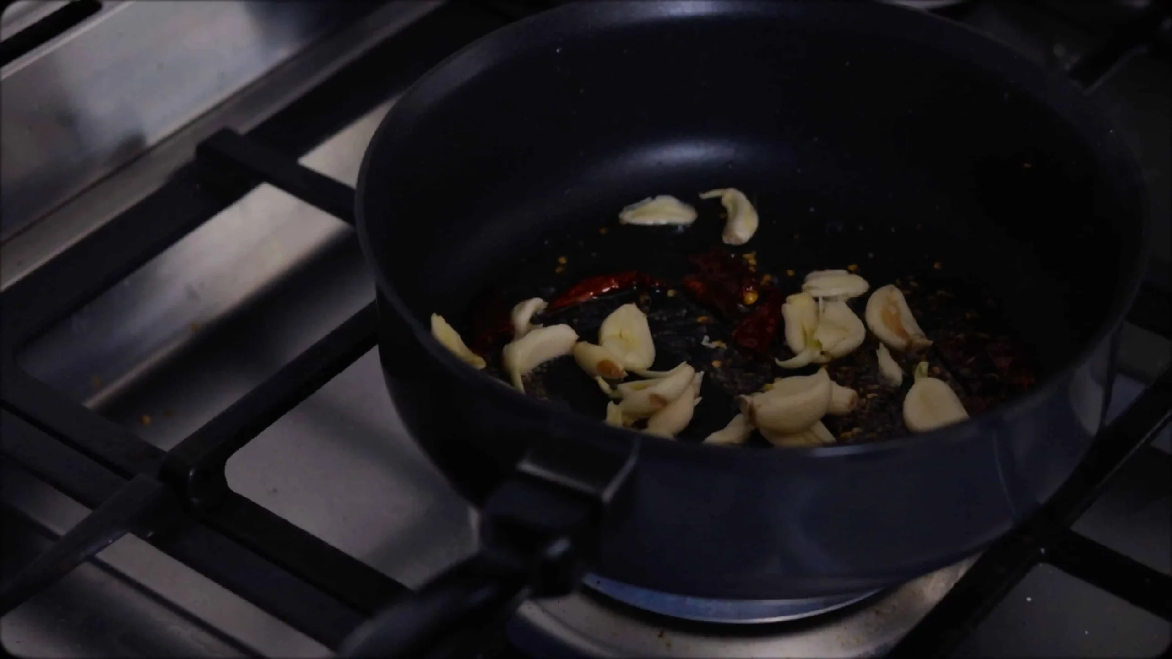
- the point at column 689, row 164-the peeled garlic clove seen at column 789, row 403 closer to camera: The peeled garlic clove seen at column 789, row 403
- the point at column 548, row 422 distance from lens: 49.4 centimeters
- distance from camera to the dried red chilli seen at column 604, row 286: 66.7 centimeters
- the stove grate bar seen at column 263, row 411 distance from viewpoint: 58.6 centimeters
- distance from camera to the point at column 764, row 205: 71.2 centimeters
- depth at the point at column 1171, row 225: 72.9 centimeters
